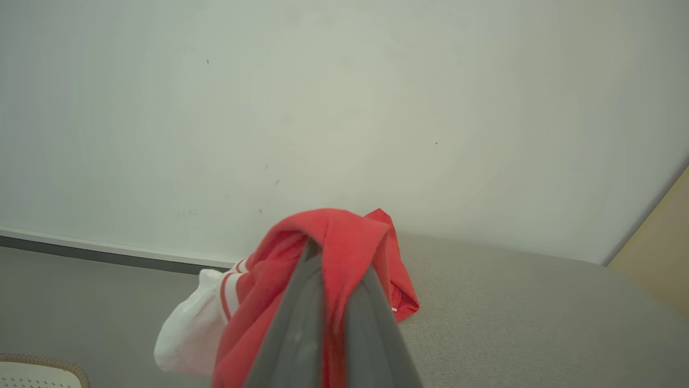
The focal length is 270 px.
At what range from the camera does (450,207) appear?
727 millimetres

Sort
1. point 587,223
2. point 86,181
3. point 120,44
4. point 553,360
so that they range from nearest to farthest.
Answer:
point 553,360 → point 120,44 → point 86,181 → point 587,223

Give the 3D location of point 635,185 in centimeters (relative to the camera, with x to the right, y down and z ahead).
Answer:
(81.9, -7.7, 71.2)

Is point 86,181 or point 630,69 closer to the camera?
point 630,69

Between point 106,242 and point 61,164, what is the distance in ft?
0.749

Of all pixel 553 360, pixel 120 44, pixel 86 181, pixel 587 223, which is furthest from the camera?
pixel 587 223

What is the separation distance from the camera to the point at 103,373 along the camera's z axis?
0.515m

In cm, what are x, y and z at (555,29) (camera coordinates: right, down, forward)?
(41.9, -36.2, 50.7)

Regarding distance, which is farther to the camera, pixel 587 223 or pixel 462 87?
pixel 587 223

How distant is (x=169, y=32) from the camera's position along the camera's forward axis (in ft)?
1.657

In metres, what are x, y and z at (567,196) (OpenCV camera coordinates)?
(0.621, -0.046, 0.725)

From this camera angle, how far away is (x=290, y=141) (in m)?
0.623

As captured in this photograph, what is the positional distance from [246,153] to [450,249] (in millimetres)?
515

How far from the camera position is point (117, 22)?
0.490 metres

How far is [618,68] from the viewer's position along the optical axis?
21.37 inches

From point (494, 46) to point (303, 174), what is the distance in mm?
491

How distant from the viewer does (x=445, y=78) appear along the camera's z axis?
0.566 meters

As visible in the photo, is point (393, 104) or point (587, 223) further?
point (587, 223)

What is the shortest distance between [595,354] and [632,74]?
0.603 meters

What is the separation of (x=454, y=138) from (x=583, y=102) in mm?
297

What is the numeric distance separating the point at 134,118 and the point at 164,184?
15.7 centimetres

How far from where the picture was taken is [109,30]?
0.495m

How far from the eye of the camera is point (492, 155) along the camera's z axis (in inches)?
25.74
